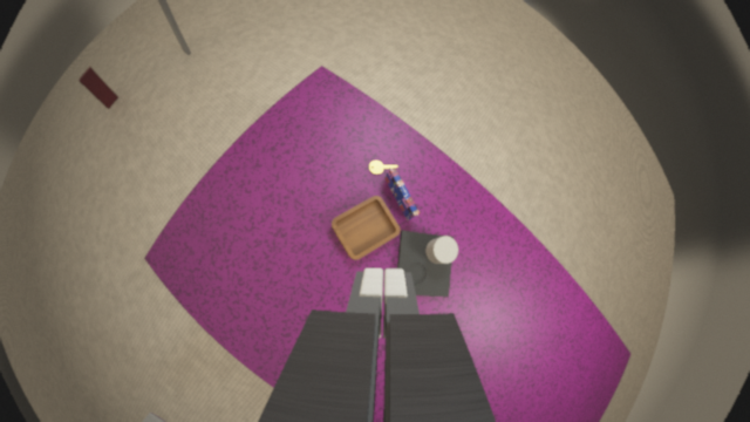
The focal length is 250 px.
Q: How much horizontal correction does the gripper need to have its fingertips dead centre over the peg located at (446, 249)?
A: 156 mm
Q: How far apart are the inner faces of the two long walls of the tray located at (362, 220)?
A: 63 mm
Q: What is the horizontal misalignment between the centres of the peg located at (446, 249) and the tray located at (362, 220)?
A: 130 mm
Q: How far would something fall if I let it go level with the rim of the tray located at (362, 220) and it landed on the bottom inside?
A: 12 mm
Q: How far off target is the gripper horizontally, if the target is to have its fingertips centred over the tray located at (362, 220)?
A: 80 mm
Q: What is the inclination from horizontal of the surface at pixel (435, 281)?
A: 0 deg
